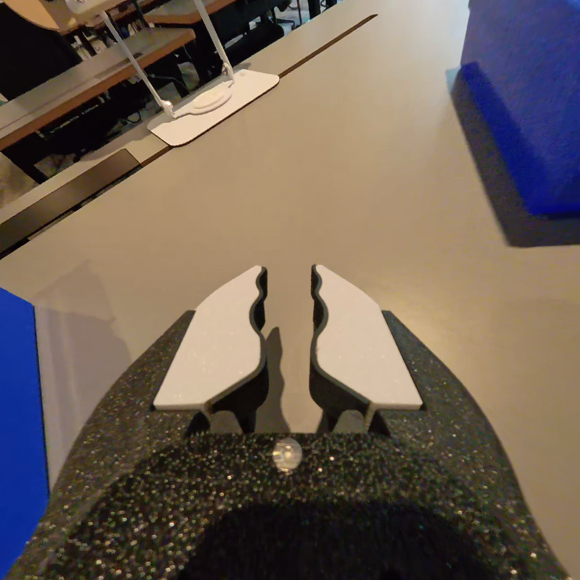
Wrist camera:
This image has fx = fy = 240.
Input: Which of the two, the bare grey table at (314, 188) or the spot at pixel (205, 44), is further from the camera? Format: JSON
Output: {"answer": "spot at pixel (205, 44)"}
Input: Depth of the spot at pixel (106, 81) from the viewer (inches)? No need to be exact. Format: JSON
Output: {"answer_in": 45}
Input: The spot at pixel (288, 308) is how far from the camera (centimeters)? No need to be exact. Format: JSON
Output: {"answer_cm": 19}
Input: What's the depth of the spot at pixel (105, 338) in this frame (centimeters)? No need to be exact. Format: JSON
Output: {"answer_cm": 22}
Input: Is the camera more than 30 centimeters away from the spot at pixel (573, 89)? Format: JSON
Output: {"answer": false}
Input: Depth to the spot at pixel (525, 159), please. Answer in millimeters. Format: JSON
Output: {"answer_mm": 181}
